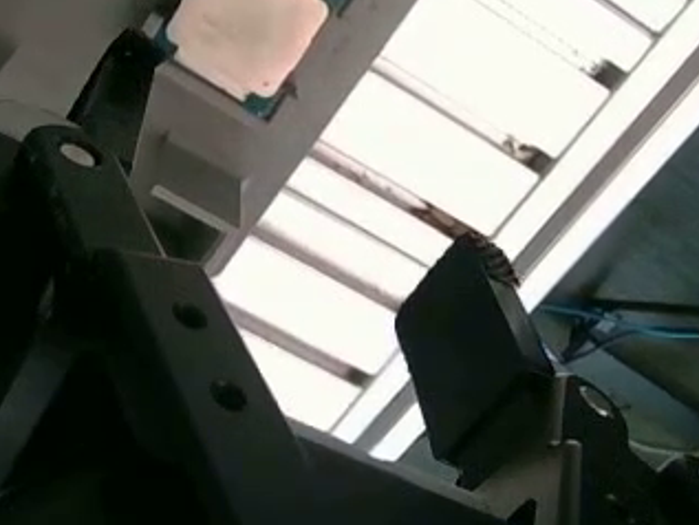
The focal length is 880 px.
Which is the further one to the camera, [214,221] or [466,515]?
[214,221]

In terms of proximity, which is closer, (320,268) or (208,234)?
(208,234)

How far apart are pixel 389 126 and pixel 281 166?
0.140 feet

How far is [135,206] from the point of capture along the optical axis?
0.106 metres

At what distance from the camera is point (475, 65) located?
318mm

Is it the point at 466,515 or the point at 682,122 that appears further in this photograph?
the point at 682,122

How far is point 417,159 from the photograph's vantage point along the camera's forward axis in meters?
0.335

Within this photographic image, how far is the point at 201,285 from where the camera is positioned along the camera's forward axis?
9.4cm

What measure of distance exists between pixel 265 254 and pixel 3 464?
25.3cm

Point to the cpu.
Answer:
(248, 23)

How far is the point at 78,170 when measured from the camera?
0.106 metres

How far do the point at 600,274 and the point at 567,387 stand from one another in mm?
1261

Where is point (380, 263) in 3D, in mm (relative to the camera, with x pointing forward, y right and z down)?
(356, 12, 0)

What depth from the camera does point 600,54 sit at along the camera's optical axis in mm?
322

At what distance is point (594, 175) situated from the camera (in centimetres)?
34.5

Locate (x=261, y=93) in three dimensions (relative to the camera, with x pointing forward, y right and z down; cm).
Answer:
(29.2, -3.0, -5.7)

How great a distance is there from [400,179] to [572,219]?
0.070 metres

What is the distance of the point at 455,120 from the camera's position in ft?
1.078
